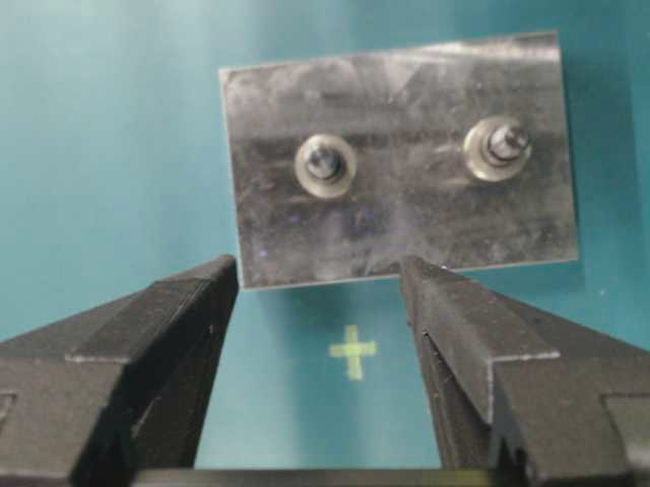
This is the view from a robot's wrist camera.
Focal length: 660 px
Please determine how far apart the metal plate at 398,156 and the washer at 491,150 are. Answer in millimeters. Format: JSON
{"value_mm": 50}
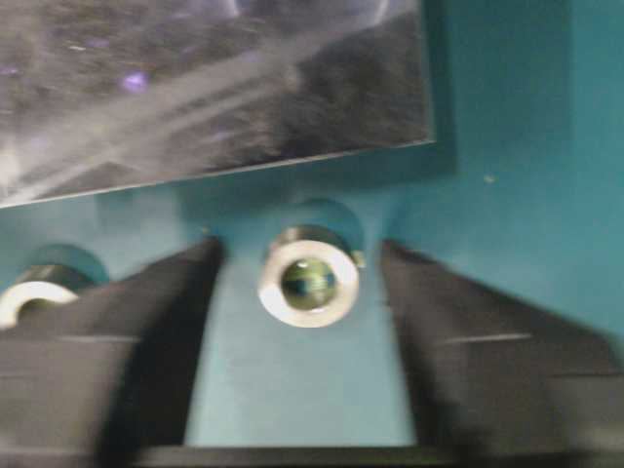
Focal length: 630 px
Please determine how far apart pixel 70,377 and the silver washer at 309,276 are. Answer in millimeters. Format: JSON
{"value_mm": 93}
